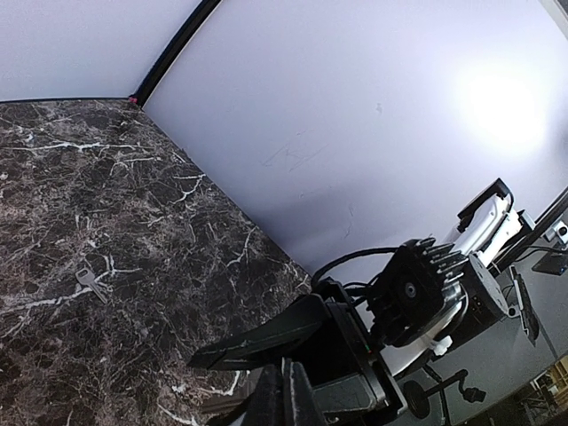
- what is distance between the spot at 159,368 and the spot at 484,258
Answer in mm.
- Around 404 millimetres
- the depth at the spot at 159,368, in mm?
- Around 304 millimetres
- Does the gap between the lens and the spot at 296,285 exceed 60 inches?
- No
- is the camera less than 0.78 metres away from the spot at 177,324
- Yes
